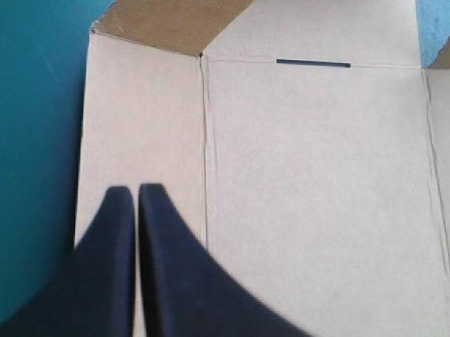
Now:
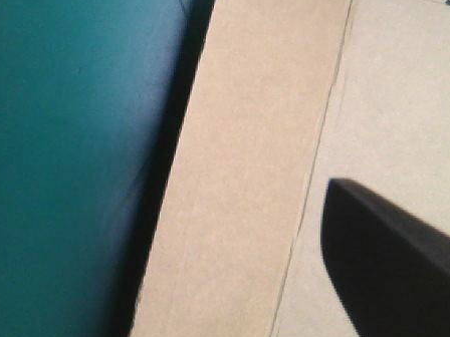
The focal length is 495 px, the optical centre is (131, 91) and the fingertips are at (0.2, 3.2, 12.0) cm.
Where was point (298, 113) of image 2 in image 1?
[181, 172]
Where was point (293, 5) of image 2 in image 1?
[153, 88]
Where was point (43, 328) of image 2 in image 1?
out of view
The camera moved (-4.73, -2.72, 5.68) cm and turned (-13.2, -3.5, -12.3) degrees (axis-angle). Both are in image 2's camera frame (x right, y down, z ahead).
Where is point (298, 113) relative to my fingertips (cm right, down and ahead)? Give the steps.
Same point in image 1: (181, 172)
Lens distortion: small
Without the rotation = (181, 172) rotated by (13.2, 3.5, 12.3) degrees = (205, 70)
Parallax in x = 205 − 298 = -93 px
Pixels from centre = 205 − 131 = 74 px
Depth = (focal length × move right − pixels from centre × move ahead) / parallax = (495 × (-4.73) − 74 × 5.68) / (-93) = (-2341.35 − 420.32) / (-93) = -2761.67 / (-93) = 29.7 cm
Right of the camera = (x − centre x) × depth / focal length = (298 − 131) × 29.7 / 495 = 10.0 cm
Down from the camera = (y − centre y) × depth / focal length = (113 − 91) × 29.7 / 495 = 1.3 cm
From the fingertips = (right, down, depth) − fingertips = (10.0, 1.3, 29.7) − (0.2, 3.2, 12.0) = (9.8, -1.9, 17.7) cm
If I closed now, would that point be between the fingertips? no
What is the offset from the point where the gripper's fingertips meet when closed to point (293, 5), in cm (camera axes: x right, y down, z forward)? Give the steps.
Same point in image 1: (153, 88)
Lens distortion: small
Without the rotation = (153, 88) rotated by (13.2, 3.5, 12.3) degrees = (197, -19)
Parallax in x = 197 − 293 = -96 px
Pixels from centre = 197 − 131 = 66 px
Depth = (focal length × move right − pixels from centre × move ahead) / parallax = (495 × (-4.73) − 66 × 5.68) / (-96) = (-2341.35 − 374.88) / (-96) = -2716.23 / (-96) = 28.3 cm
Right of the camera = (x − centre x) × depth / focal length = (293 − 131) × 28.3 / 495 = 9.3 cm
Down from the camera = (y − centre y) × depth / focal length = (5 − 91) × 28.3 / 495 = -4.9 cm
From the fingertips = (right, down, depth) − fingertips = (9.3, -4.9, 28.3) − (0.2, 3.2, 12.0) = (9.1, -8.1, 16.3) cm
If I closed now, would that point be between the fingertips? no
